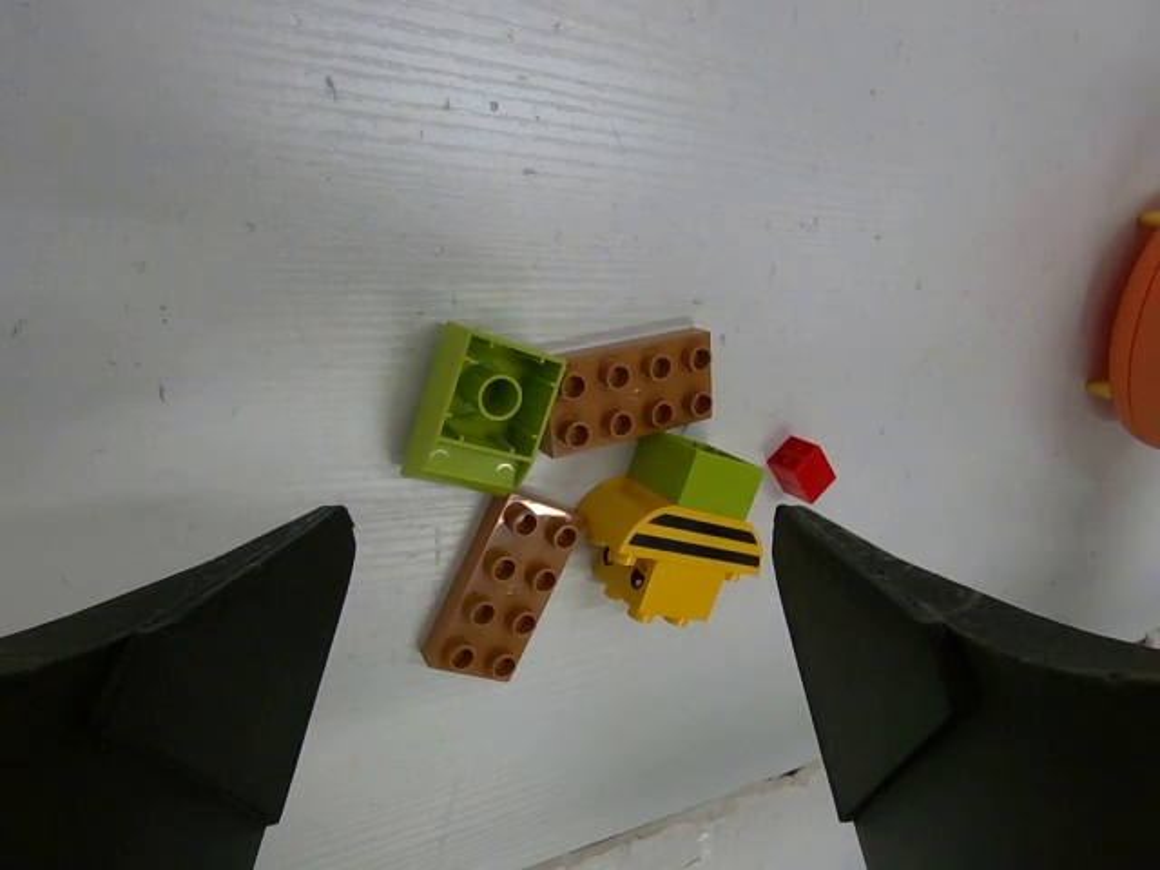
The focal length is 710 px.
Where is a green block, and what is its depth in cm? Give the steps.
Position in the image: (490, 397)
Edges: (460, 482), (507, 341)
Span in the image = sqrt((507 - 460)**2 + (482 - 341)**2) = 149 px
Real span ~ 4.2 cm
Distance = focal length * real span / span in the image = 710 * 4.2 / 149 = 20.0 cm
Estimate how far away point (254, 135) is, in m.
0.17
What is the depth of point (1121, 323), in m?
0.35
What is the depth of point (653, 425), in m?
0.24
